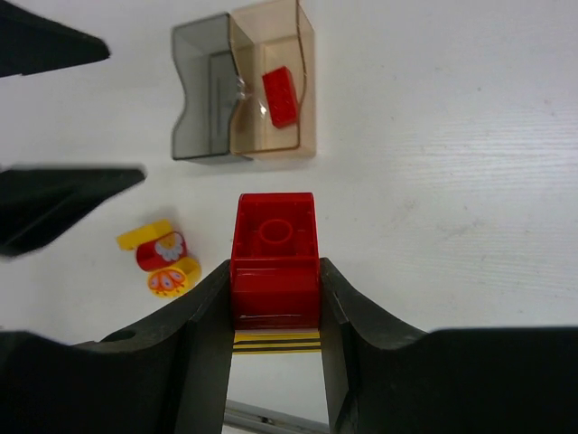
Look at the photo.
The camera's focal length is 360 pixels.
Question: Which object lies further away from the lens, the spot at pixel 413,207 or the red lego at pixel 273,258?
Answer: The spot at pixel 413,207.

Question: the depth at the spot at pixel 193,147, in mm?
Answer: 447 millimeters.

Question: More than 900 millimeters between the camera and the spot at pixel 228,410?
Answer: No.

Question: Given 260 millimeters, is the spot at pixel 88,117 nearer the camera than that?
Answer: No.

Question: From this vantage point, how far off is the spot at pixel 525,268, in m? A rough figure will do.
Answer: 0.34 meters.

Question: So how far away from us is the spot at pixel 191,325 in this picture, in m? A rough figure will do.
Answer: 0.08 meters.

